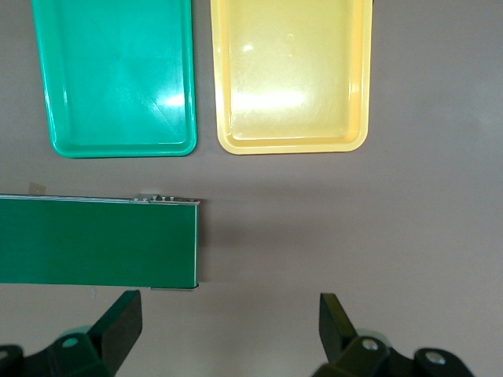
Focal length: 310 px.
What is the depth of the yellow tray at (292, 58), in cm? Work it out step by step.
Actual size ≈ 26.3 cm
Edges: (215, 76), (368, 76)
Size in the image = 368 - 215 = 153 px
Depth = focal length × actual size / size in the image = 310 × 26.3 / 153 = 53.3 cm
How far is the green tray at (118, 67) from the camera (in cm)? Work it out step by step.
Actual size ≈ 24.9 cm
Edges: (42, 79), (192, 76)
Size in the image = √((192 - 42)² + (79 - 76)²) = 150 px
Depth = focal length × actual size / size in the image = 310 × 24.9 / 150 = 51.5 cm
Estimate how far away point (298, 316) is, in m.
0.62
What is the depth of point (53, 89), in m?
0.51
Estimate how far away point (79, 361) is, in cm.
9.6
